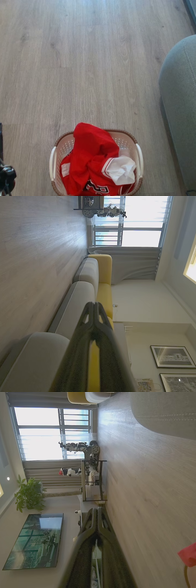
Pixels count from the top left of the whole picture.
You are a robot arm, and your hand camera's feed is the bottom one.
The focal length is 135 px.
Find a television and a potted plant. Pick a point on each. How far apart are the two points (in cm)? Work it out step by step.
Television: pixel (36, 540), depth ≈ 260.9 cm
Potted plant: pixel (29, 494), depth ≈ 355.0 cm
Difference in the image plane ≈ 105.9 cm
Depth difference = 355.0 − 260.9 = 94.1 cm
Total distance = √(difference in the image plane² + depth difference²) = √(105.9² + 94.1²) = 141.7 cm
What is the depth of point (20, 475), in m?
4.049
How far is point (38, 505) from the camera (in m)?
3.510
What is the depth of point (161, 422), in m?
0.329
